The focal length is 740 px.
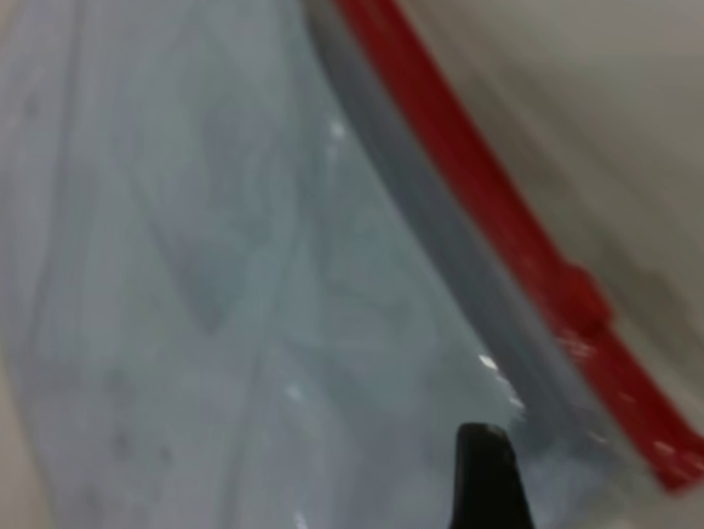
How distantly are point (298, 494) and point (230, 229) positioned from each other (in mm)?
87

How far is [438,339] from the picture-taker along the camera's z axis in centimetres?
18.9

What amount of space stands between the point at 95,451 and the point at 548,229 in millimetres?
197

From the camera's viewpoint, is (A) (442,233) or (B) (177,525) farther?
(B) (177,525)

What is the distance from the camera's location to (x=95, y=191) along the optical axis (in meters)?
0.294

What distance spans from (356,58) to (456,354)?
9.1 centimetres

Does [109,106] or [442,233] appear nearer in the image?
[442,233]

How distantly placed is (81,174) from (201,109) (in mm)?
75

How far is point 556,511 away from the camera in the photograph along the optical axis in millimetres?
166

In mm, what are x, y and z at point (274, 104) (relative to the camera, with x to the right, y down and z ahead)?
(-25, -51, 235)

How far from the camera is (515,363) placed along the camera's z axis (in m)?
0.174

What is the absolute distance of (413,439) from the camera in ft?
0.628

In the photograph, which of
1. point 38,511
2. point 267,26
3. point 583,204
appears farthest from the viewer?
point 38,511

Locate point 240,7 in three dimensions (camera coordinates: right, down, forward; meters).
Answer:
(-0.037, -0.085, 0.248)

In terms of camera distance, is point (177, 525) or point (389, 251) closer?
point (389, 251)

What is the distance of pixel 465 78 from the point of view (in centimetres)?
19.2

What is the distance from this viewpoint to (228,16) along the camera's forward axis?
0.825 ft

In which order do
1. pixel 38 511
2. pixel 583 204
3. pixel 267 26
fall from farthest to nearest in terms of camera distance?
pixel 38 511
pixel 267 26
pixel 583 204

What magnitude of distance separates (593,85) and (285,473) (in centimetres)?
13.7

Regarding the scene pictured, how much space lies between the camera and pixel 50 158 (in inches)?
12.50

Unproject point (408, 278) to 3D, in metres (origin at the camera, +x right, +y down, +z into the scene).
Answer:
(0.015, 0.004, 0.197)

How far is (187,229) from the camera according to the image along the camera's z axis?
25.6 centimetres

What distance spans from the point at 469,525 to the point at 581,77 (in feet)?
0.391
